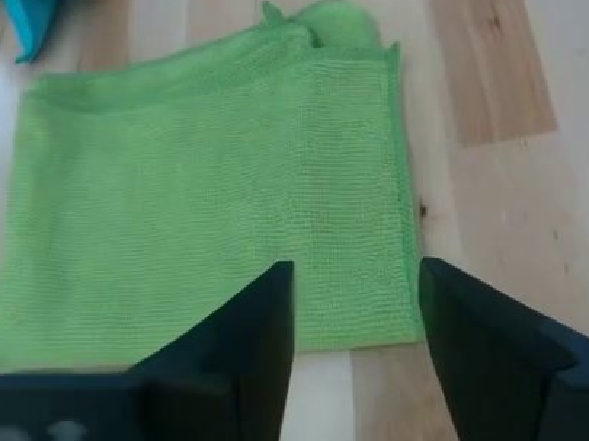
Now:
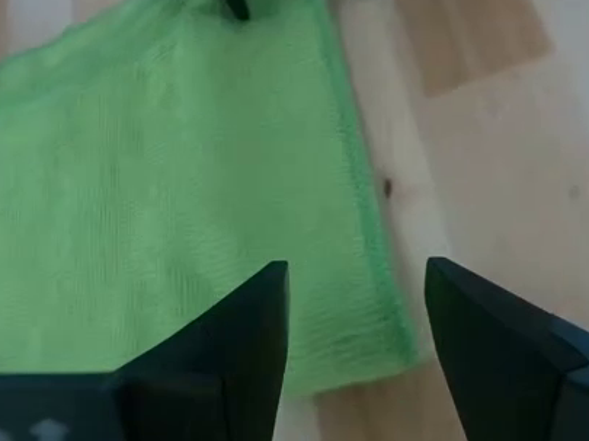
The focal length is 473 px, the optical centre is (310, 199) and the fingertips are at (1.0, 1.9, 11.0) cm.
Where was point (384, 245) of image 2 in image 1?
[416, 251]
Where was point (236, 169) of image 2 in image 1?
[312, 182]
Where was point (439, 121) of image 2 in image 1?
[468, 167]
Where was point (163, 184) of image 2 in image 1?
[257, 184]
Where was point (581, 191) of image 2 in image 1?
[558, 233]
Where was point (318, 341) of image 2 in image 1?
[359, 312]
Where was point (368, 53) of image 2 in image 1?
[421, 108]
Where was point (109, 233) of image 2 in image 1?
[207, 217]
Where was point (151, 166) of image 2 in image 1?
[249, 169]
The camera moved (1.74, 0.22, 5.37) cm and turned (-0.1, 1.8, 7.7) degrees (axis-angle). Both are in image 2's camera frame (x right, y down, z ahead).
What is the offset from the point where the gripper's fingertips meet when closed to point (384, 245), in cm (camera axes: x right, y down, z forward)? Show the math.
In image 1: (416, 251)
Lens distortion: small
Without the rotation = (416, 251) rotated by (0.1, -1.8, -7.7) degrees = (406, 236)
Parallax in x = 406 − 384 = 22 px
Pixels from centre = 406 − 310 = 96 px
Depth = (focal length × move right − pixels from centre × move ahead) / parallax = (473 × 1.74 − 96 × 5.37) / 22 = (823.02 − 515.52) / 22 = 307.5 / 22 = 14.0 cm
Right of the camera = (x − centre x) × depth / focal length = (384 − 310) × 14.0 / 473 = 2.2 cm
Down from the camera = (y − centre y) × depth / focal length = (245 − 199) × 14.0 / 473 = 1.4 cm
Offset = (right, down, depth) − fingertips = (2.2, 1.4, 14.0) − (1.0, 1.9, 11.0) = (1.2, -0.5, 3.0) cm
Between the fingers? no
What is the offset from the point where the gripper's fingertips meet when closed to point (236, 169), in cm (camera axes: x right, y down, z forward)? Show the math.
In image 1: (312, 182)
Lens distortion: small
Without the rotation = (312, 182) rotated by (0.1, -1.8, -7.7) degrees = (295, 182)
Parallax in x = 295 − 236 = 59 px
Pixels from centre = 295 − 310 = -15 px
Depth = (focal length × move right − pixels from centre × move ahead) / parallax = (473 × 1.74 − (-15) × 5.37) / 59 = (823.02 − (-80.55)) / 59 = 903.57 / 59 = 15.3 cm
Right of the camera = (x − centre x) × depth / focal length = (236 − 310) × 15.3 / 473 = -2.4 cm
Down from the camera = (y − centre y) × depth / focal length = (169 − 199) × 15.3 / 473 = -1.0 cm
Offset = (right, down, depth) − fingertips = (-2.4, -1.0, 15.3) − (1.0, 1.9, 11.0) = (-3.4, -2.9, 4.3) cm
Between the fingers? no
